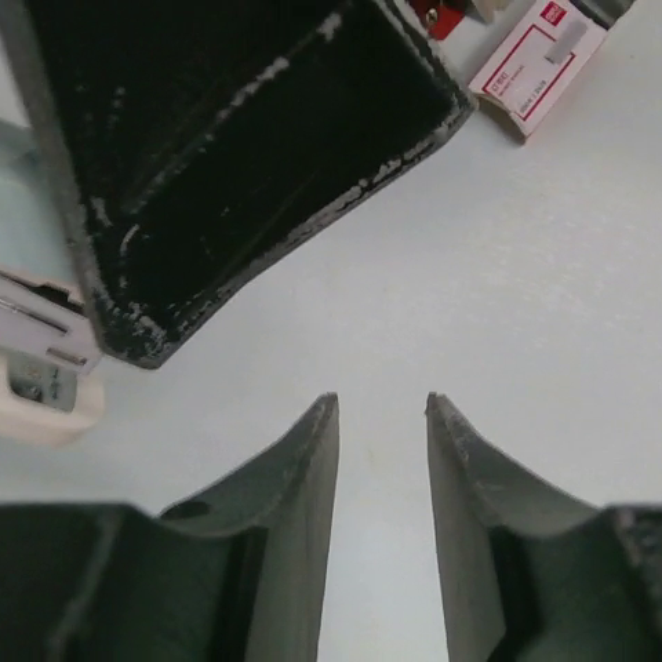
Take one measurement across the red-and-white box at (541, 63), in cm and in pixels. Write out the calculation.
Physical size ≈ 3.8 cm
Edge pixels: (507, 37), (567, 84)
Apparent size = √((567 - 507)² + (84 - 37)²) = 76 px
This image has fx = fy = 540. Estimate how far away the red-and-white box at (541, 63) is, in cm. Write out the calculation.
Distance from the camera = focal length · physical size / apparent size = 540 · 3.8 / 76 = 27.0 cm
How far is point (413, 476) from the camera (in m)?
0.258
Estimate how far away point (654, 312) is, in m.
0.268
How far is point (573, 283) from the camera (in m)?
0.267
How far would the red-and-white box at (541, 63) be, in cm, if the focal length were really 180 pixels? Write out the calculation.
Distance from the camera = focal length · physical size / apparent size = 180 · 3.8 / 76 = 9.0 cm
